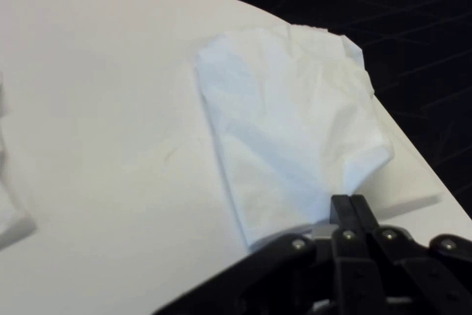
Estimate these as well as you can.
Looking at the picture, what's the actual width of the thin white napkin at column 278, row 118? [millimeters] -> 88 millimeters.
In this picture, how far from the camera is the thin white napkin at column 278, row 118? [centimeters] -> 18.0 centimeters.
